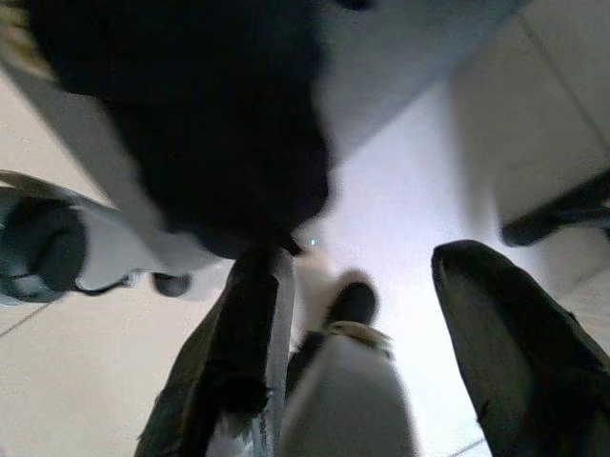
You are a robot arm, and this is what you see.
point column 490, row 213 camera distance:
24 in
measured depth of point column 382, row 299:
25 in
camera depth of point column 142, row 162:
10 in
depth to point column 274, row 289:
3 in
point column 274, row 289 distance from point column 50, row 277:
11 in
